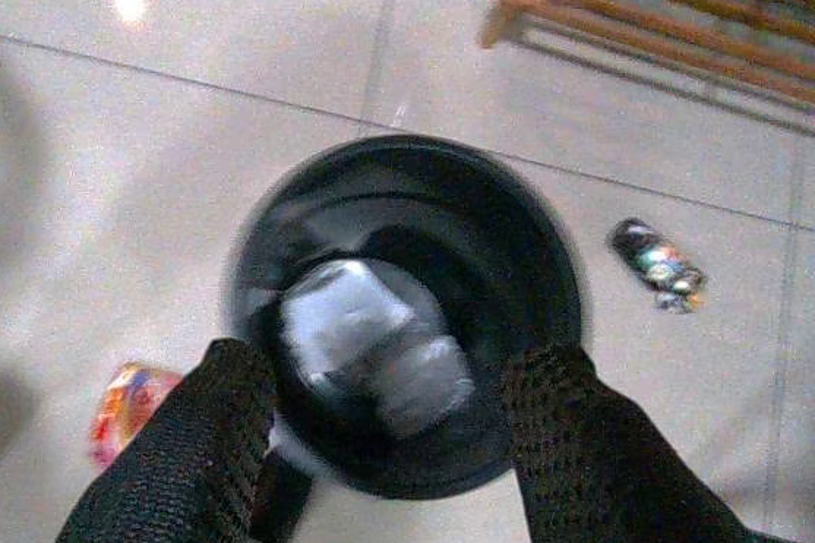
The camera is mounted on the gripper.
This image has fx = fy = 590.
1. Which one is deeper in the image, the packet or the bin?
the packet
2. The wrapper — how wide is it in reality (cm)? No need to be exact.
5 centimeters
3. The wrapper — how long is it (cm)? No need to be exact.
13 centimeters
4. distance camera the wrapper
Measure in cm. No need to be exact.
67 centimeters
